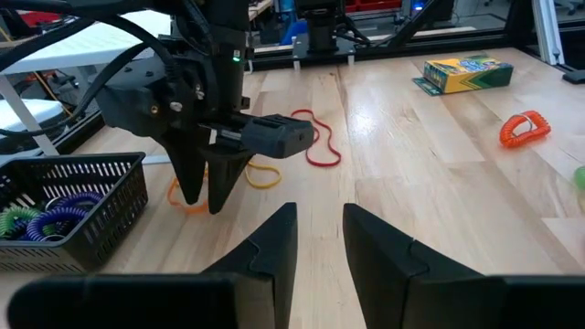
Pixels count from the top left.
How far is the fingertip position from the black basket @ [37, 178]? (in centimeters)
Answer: 34.2 cm
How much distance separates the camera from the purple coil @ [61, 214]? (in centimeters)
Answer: 25.7 cm
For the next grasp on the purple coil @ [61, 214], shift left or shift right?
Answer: Left
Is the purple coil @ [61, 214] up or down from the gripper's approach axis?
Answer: Down
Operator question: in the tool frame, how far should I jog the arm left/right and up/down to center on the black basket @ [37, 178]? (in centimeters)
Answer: 28.0 cm left, 6.1 cm down
